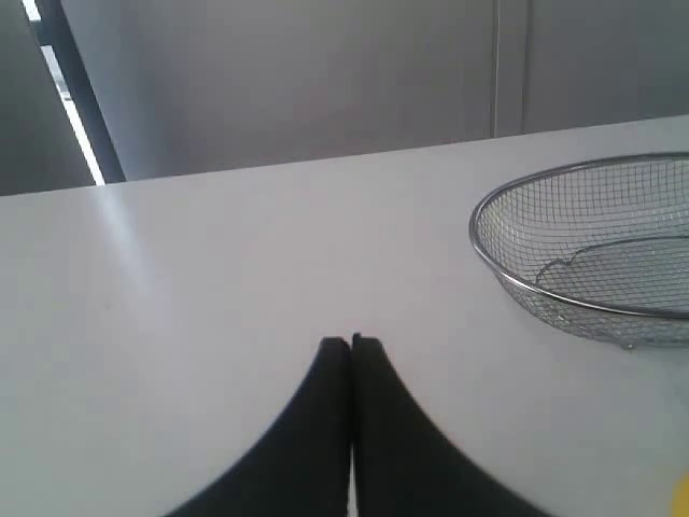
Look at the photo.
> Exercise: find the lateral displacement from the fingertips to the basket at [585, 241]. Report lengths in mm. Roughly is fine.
right 216
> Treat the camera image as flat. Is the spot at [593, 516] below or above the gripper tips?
below
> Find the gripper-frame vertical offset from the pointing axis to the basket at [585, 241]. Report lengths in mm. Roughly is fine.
down 102
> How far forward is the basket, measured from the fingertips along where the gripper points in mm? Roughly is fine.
346
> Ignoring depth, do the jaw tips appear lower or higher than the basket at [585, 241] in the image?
lower
